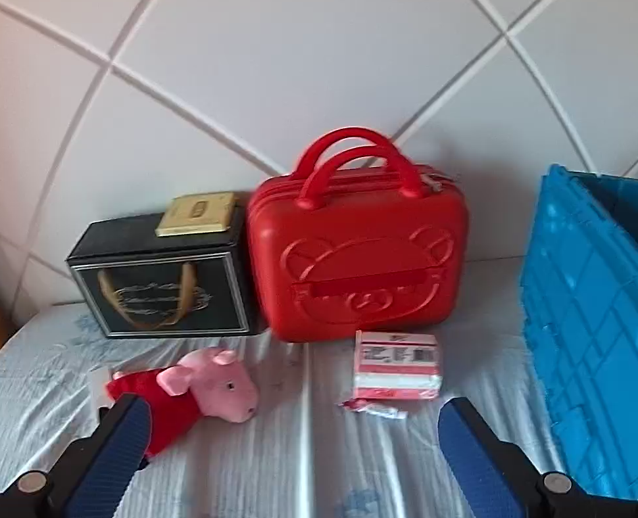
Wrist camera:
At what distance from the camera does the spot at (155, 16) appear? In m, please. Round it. 0.46 meters.
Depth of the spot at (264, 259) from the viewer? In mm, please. 504 millimeters.
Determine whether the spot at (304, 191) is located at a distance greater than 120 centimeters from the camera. No.
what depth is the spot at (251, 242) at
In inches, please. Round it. 20 inches.
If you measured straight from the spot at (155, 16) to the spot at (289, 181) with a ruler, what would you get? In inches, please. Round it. 12 inches.
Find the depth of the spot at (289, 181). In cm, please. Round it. 53 centimeters.
